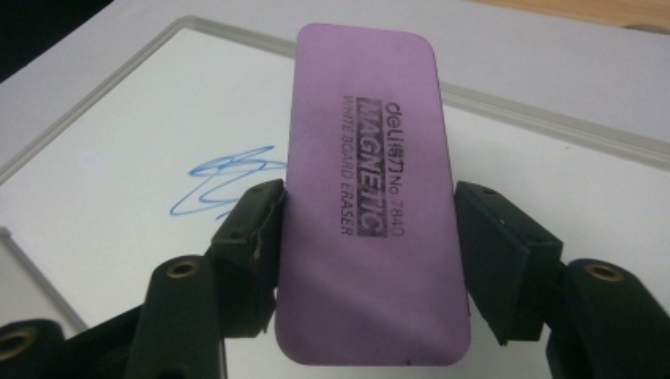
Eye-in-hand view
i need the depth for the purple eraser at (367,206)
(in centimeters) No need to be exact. 9 cm
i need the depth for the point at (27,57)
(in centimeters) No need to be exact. 50 cm
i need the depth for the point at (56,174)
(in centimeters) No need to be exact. 28 cm
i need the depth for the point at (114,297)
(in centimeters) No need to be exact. 20 cm
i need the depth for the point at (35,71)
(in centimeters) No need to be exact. 39 cm
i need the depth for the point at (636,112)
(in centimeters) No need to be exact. 20 cm
